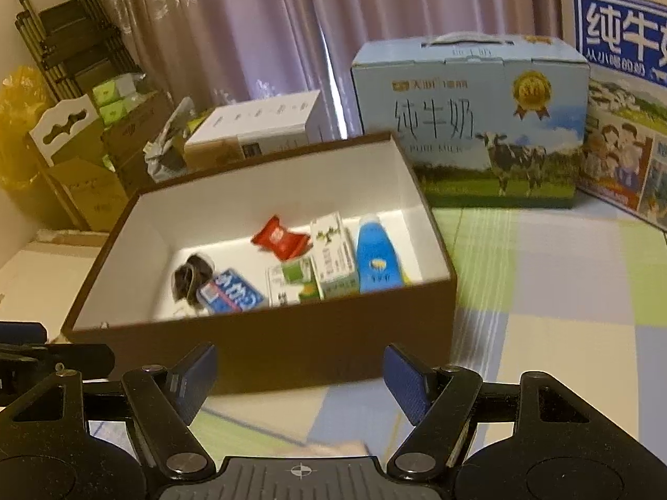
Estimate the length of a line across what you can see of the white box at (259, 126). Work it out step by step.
Physical span ~ 21.0 cm
Endpoints: (184, 145), (326, 111)
Span in pixels = sqrt((326 - 184)**2 + (145 - 111)**2) = 146 px
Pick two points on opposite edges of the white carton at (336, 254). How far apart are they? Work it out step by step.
Physical span ~ 4.6 cm
Endpoints: (312, 259), (353, 251)
Span in pixels = sqrt((353 - 312)**2 + (259 - 251)**2) = 42 px
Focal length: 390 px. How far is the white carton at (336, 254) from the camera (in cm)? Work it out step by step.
Distance from the camera = focal length * physical span / span in pixels = 390 * 4.6 / 42 = 42.7 cm
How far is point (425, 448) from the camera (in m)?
0.062
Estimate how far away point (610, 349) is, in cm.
28.3
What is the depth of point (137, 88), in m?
1.288
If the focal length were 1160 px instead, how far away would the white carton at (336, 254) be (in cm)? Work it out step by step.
Distance from the camera = focal length * physical span / span in pixels = 1160 * 4.6 / 42 = 127.0 cm
